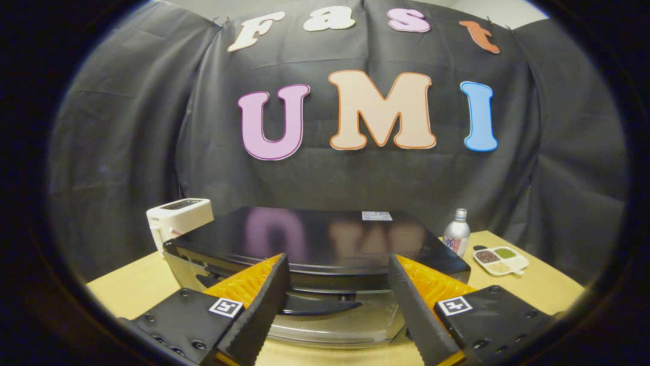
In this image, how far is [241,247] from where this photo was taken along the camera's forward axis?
19.8cm

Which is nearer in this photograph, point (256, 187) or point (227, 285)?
point (227, 285)

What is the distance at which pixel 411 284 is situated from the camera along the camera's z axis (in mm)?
88

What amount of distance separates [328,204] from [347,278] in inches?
19.81

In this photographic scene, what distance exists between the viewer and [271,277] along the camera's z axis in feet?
0.35

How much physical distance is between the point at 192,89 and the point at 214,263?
0.97 meters

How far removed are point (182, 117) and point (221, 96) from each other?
0.24 meters

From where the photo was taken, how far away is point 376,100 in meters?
0.56

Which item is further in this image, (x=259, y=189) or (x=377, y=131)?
(x=259, y=189)

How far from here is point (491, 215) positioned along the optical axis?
55.6 cm

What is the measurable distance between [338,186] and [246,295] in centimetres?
56.0

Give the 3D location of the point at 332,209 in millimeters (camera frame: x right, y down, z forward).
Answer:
(24, 100, 651)

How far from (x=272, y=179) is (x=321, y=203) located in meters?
0.20

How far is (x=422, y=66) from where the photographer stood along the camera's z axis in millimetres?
514

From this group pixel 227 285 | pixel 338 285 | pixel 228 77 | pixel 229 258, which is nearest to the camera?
pixel 227 285

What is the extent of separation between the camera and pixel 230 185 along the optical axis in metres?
0.72

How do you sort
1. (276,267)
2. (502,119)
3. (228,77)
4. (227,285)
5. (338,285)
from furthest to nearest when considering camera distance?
(228,77)
(502,119)
(338,285)
(276,267)
(227,285)

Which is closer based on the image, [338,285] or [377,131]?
[338,285]

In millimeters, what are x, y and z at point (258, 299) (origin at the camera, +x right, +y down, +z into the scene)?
(-35, 67, 80)

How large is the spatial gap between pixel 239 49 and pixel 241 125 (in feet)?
1.55

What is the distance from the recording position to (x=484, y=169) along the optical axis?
0.54 m

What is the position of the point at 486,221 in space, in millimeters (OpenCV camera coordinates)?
(615, 175, 563)

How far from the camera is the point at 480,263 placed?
0.35 m
